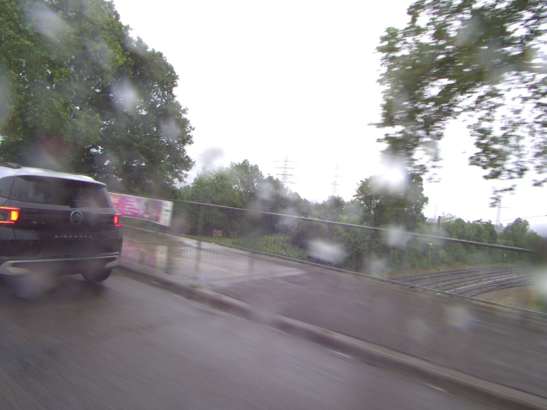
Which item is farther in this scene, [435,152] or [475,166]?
[475,166]

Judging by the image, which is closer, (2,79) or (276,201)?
(2,79)

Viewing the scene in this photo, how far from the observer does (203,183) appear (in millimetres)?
57075

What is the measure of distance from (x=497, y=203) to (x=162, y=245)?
444 inches

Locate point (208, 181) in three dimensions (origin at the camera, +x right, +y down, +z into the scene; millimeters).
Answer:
(-11218, -3885, 59130)

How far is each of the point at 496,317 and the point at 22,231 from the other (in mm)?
36799

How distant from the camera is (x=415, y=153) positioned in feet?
33.8

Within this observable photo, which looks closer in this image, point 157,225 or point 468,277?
point 468,277

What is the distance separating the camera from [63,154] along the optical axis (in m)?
27.7

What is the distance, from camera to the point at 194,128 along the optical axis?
3953 cm

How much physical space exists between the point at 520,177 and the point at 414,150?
18.0 ft

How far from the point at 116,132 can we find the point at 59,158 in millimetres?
5650

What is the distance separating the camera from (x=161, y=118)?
3356 centimetres

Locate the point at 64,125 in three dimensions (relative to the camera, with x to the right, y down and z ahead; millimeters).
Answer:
(-13063, -4795, 22115)

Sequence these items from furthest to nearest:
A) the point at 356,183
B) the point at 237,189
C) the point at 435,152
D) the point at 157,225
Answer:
the point at 237,189 → the point at 356,183 → the point at 157,225 → the point at 435,152

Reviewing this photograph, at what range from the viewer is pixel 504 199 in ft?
37.8

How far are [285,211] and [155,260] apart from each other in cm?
6167

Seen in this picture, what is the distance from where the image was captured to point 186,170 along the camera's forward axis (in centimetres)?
3796

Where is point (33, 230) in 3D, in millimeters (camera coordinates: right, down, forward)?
(-2548, 259, 3753)

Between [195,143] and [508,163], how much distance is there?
102 ft

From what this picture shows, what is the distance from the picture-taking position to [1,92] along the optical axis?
19.1 metres

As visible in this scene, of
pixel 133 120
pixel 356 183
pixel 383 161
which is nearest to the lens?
pixel 383 161

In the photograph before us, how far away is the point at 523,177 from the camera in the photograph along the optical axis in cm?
1229
